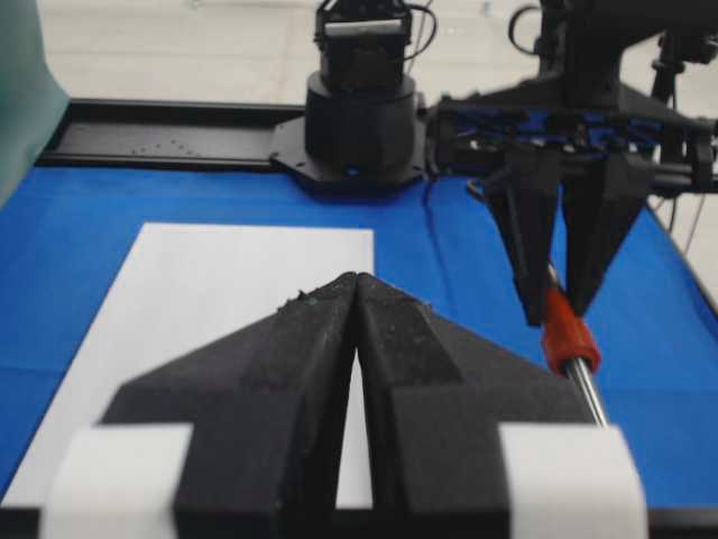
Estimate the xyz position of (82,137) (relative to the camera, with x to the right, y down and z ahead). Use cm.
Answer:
(-30.3, -14.6, 81.9)

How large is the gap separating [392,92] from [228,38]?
9.386 feet

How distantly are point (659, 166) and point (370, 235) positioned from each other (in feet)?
1.11

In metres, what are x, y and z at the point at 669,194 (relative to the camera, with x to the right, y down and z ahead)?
(0.161, -0.035, 0.355)

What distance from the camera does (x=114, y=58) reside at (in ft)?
10.02

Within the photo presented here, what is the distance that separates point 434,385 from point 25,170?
76.3 centimetres

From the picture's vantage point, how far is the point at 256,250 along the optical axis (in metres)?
0.62

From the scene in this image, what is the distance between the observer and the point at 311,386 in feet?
0.23

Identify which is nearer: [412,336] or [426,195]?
[412,336]

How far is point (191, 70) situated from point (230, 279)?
2.61 meters

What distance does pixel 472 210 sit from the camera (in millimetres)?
701

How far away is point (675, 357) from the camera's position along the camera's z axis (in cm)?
53.1

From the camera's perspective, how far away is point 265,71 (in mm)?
3014

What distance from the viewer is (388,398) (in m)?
0.06

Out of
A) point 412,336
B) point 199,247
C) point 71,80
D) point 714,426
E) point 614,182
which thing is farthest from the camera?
point 71,80

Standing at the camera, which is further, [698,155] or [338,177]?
[338,177]

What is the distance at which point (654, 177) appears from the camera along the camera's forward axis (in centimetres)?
33.7

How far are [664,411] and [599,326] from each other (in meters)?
0.09

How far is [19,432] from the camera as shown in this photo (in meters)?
0.45

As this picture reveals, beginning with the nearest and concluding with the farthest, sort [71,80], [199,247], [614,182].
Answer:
[614,182] → [199,247] → [71,80]

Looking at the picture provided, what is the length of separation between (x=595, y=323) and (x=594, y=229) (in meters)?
0.25

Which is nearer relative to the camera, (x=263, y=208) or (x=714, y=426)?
(x=714, y=426)

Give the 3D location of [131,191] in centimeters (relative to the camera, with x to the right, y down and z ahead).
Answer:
(-21.5, -7.4, 71.7)
